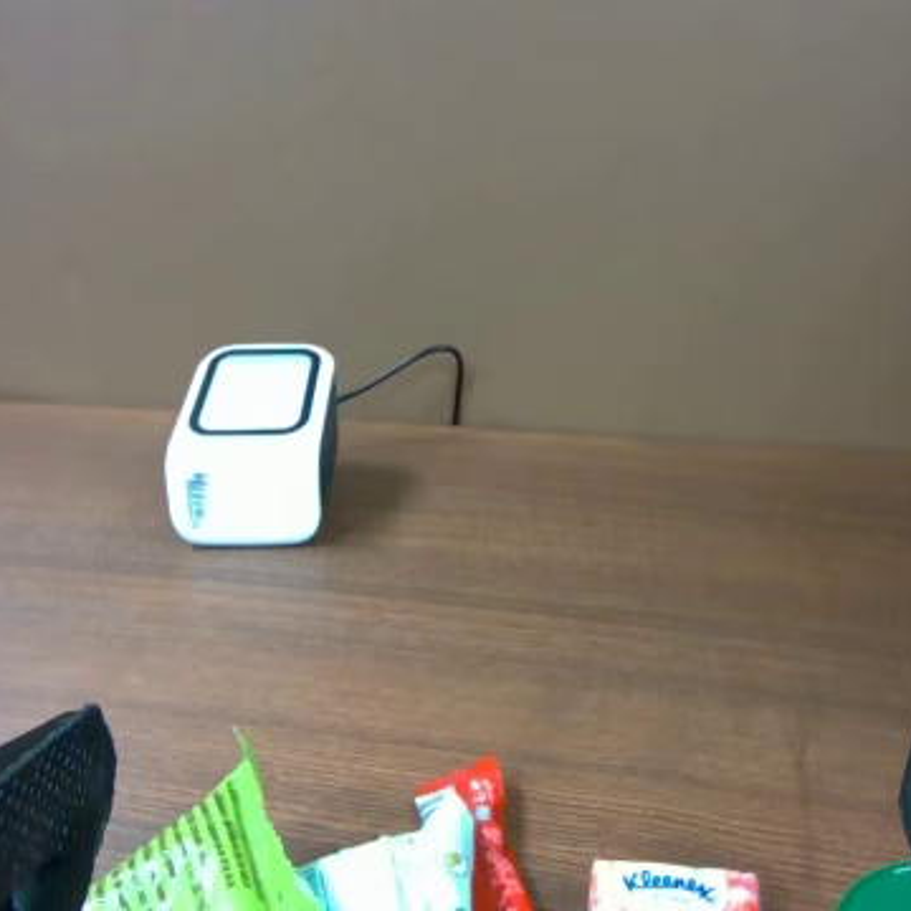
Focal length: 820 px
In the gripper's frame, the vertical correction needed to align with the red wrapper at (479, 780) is 17.1 cm down.
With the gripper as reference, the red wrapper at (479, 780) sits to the left.
